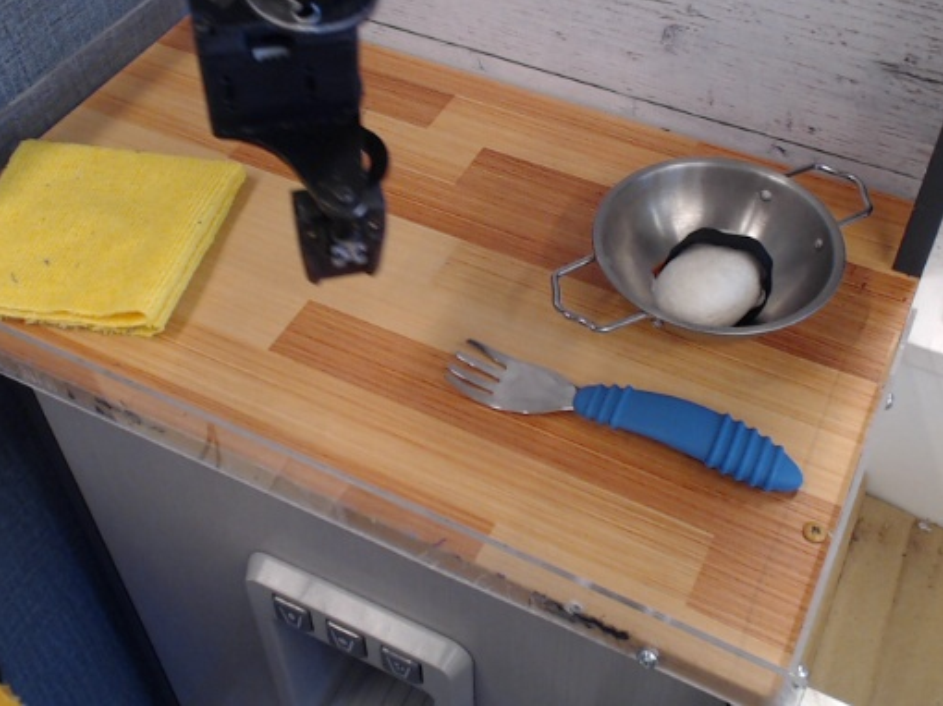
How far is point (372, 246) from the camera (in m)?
0.37
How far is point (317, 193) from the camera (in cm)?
33.8
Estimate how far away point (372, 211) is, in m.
0.35
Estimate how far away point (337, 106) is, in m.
0.35
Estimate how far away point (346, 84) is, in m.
0.34
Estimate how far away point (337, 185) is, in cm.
33.8
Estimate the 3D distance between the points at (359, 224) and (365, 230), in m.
0.009
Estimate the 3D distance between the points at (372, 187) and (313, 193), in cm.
1.9
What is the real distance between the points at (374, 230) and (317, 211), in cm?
2.2
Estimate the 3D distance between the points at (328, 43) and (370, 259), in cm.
8.4
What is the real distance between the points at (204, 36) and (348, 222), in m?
0.07
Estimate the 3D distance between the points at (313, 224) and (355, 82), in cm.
4.6
